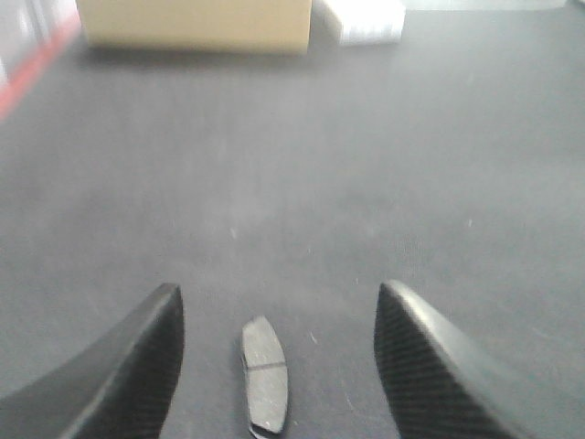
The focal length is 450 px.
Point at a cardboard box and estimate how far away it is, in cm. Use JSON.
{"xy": [207, 25], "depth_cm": 90.1}
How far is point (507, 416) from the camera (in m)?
0.064
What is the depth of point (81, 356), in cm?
8.1
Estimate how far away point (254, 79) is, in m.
0.836
